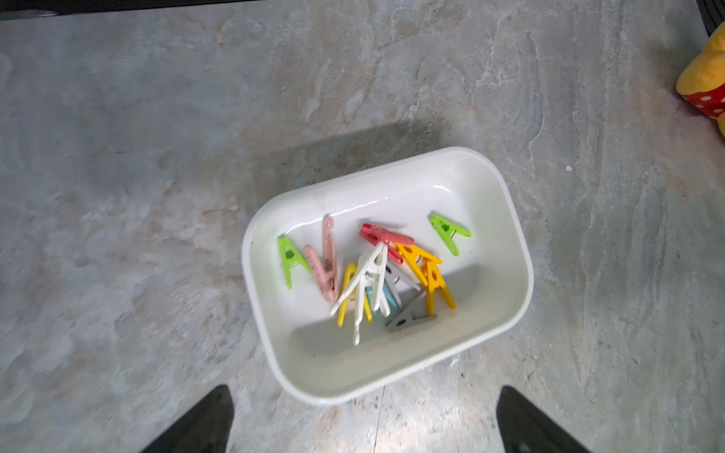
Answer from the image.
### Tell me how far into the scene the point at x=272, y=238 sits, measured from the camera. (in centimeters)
It's 27.2 centimeters away.

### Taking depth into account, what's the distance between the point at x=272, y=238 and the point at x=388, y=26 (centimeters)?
Close to 27.9 centimeters.

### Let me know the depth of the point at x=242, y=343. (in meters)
About 0.267 meters from the camera.

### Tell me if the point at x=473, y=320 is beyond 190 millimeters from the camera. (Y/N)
Y.

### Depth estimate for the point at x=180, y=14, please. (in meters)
Maybe 0.306 meters.

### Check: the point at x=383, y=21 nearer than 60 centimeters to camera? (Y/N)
Y.

